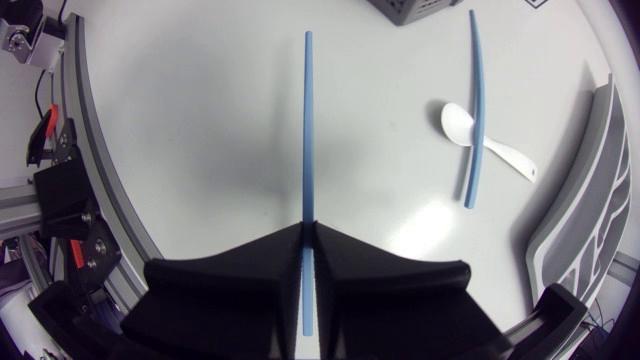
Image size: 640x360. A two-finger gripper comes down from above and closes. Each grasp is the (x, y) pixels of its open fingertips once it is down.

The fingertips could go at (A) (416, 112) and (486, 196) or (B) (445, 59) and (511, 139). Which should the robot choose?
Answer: A

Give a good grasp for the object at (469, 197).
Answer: [[424, 106], [490, 130]]

